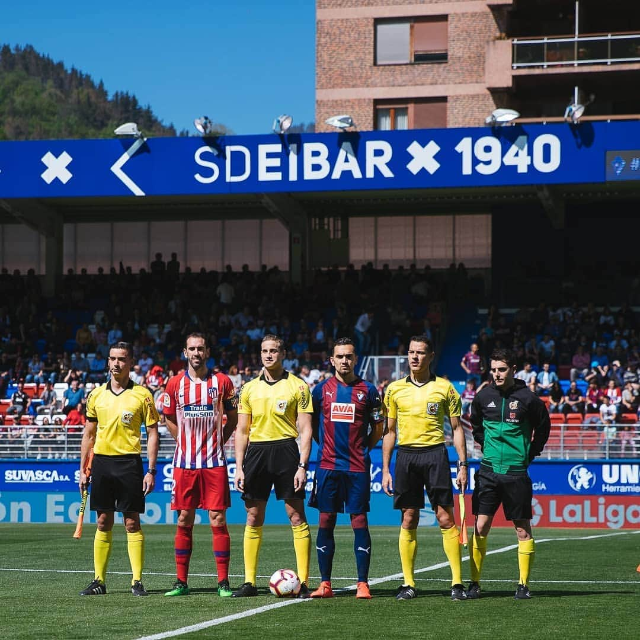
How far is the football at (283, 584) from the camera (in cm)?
947.7
